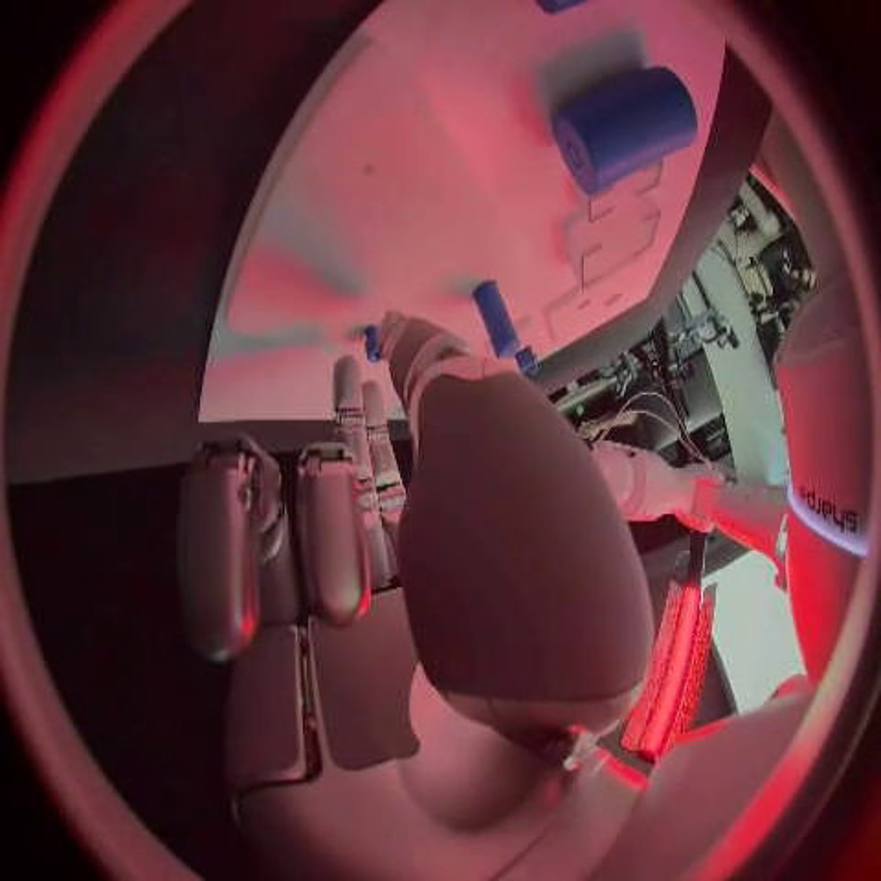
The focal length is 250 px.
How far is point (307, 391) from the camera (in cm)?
18.4
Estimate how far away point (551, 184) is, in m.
0.092
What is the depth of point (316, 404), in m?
0.208
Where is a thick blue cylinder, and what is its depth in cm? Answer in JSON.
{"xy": [487, 298], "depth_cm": 13.4}
